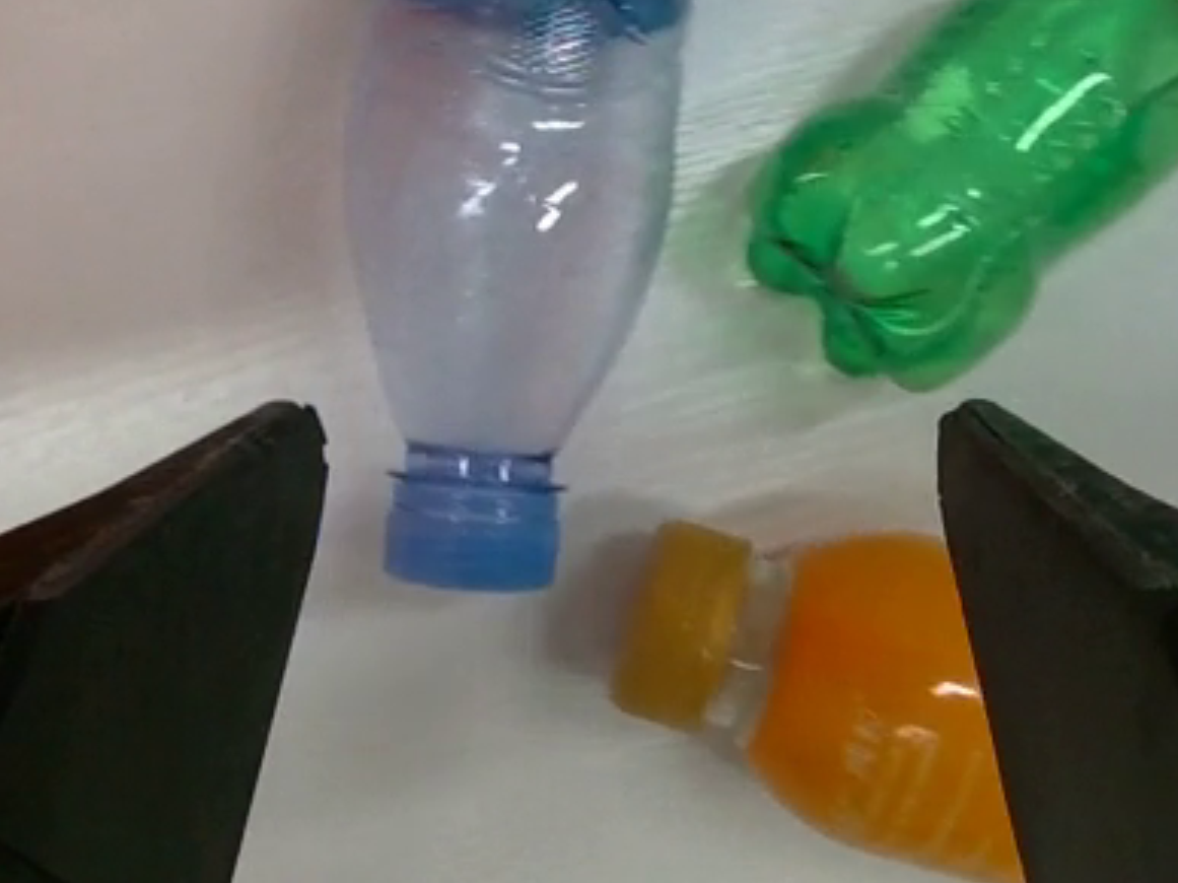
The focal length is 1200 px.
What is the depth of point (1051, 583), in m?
0.112
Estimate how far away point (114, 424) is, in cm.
23.7
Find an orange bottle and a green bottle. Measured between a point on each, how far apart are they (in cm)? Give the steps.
Orange bottle: pixel (823, 659), depth ≈ 22.1 cm
Green bottle: pixel (917, 205), depth ≈ 22.9 cm
Difference in the image plane ≈ 8.7 cm
Depth difference = 22.9 - 22.1 = 0.8 cm
Straight-line distance = √(difference in the image plane² + depth difference²) = √(8.7² + 0.8²) = 8.7 cm
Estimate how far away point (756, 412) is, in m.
0.269
